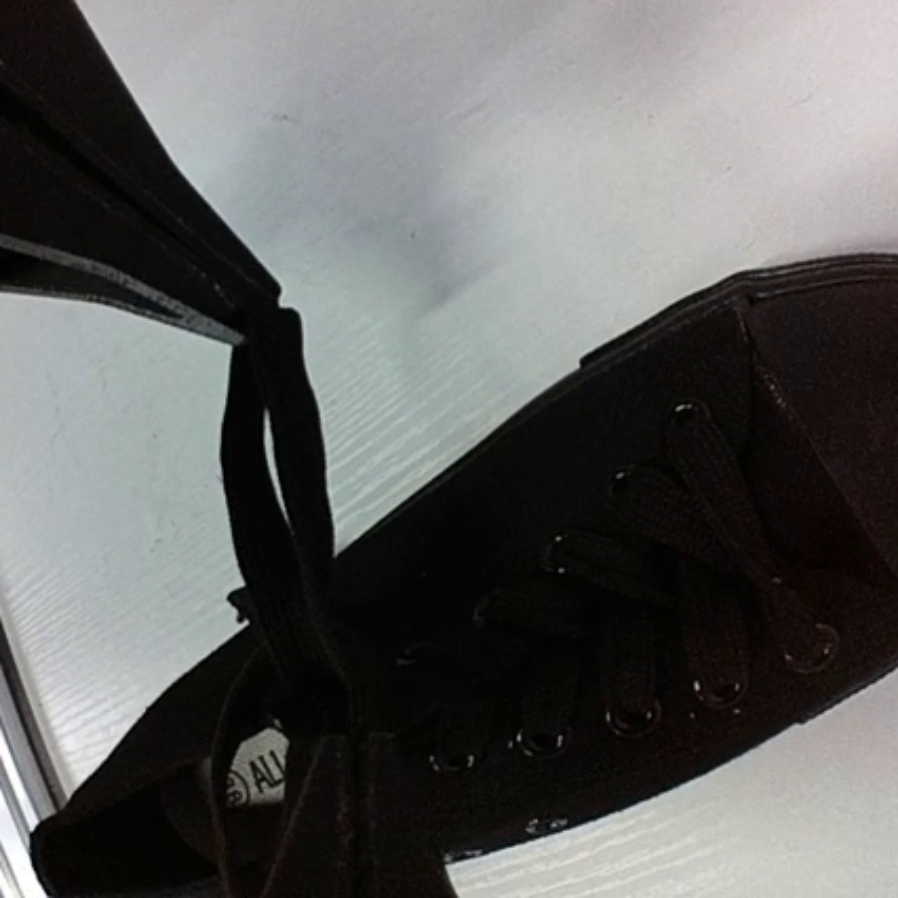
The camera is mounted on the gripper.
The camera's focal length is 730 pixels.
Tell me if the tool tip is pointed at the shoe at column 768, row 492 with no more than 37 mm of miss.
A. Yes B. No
B.
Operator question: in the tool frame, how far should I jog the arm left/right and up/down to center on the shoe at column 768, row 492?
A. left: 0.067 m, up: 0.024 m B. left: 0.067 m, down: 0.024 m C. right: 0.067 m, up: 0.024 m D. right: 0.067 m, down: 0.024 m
C.
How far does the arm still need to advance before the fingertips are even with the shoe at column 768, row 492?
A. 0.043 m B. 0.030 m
B.
